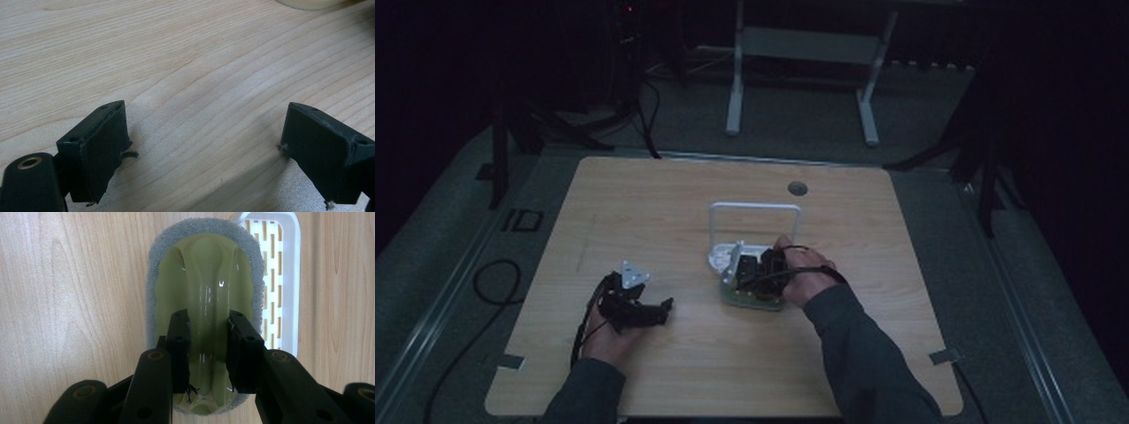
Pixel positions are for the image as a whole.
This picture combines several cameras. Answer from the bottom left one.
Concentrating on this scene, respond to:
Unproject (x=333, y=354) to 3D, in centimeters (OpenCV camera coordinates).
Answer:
(18.7, 4.7, 24.3)

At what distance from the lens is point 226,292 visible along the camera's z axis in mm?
90

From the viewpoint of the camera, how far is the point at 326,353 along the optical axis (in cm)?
23.9

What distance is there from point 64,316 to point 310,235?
0.25m

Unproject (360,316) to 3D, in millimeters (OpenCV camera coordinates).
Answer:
(226, -1, 249)

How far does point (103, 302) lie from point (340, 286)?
0.27 meters

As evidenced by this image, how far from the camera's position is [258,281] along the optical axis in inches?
4.65

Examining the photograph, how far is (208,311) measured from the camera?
0.09 meters

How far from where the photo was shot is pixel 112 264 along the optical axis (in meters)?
0.15

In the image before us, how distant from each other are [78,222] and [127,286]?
0.06 m

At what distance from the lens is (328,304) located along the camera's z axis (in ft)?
0.75

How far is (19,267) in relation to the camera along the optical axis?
0.13 meters

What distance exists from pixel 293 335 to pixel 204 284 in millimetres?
142

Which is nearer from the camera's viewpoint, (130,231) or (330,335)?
(130,231)

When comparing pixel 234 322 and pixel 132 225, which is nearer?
pixel 234 322

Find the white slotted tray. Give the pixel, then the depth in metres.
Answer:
[278,287], 0.186 metres

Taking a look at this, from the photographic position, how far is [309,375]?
2.43 inches

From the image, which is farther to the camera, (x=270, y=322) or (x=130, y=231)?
(x=270, y=322)
